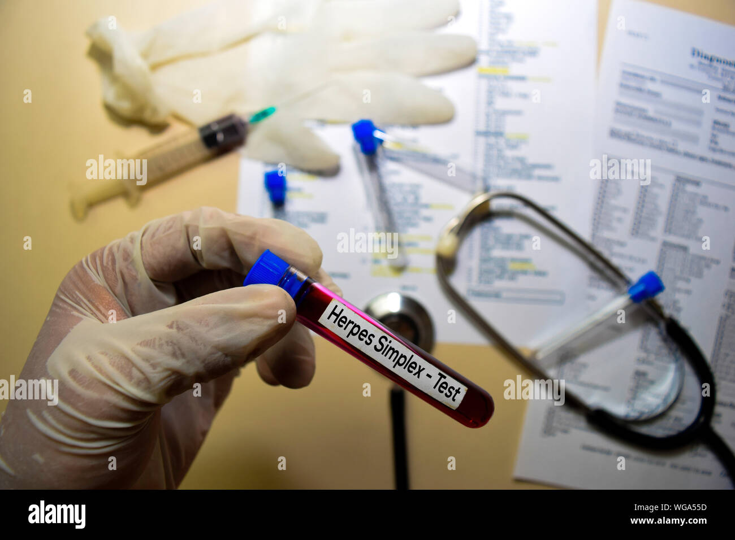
<question>If you measured from the camera, would the blue capped test tube near x=601, y=316 or the white label on tube near x=392, y=355 be closer?</question>
<answer>white label on tube</answer>
<question>Which is the bigger of the two objects in reality, the white label on tube near x=392, y=355 or the blood sample test tube near x=375, y=344?</question>
<answer>blood sample test tube</answer>
<question>Tell me the distance from the camera to the blood sample test tube near x=375, y=344. Give it in inches. Roughly is fine. Number only.</question>
<answer>6</answer>
<question>What's the real length of the blue capped test tube near x=601, y=316, longest dimension in inches? Roughly is fine. Number only.</question>
<answer>4</answer>
<question>In the actual world, the blood sample test tube near x=375, y=344 is how far from the blue capped test tube near x=601, y=316 in inches? Roughly is fine. Number only.</question>
<answer>7</answer>
<question>Check the length of the syringe near x=165, y=160. Give it in inches. Roughly is fine. Number only.</question>
<answer>5</answer>
<question>Confirm or deny: the blood sample test tube near x=375, y=344 is wider than 1.3 inches. (yes/no)</question>
<answer>No.</answer>
